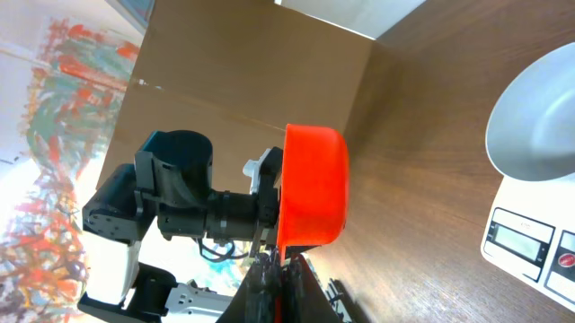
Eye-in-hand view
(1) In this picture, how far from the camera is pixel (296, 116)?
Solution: It's about 40.8 inches away.
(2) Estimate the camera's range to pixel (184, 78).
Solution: 39.5 inches or so.
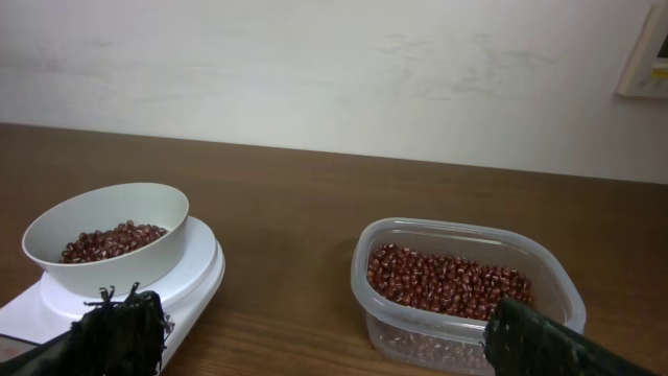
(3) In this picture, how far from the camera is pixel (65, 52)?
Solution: It's about 25.2 inches away.
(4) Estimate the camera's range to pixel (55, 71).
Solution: 26.1 inches or so.
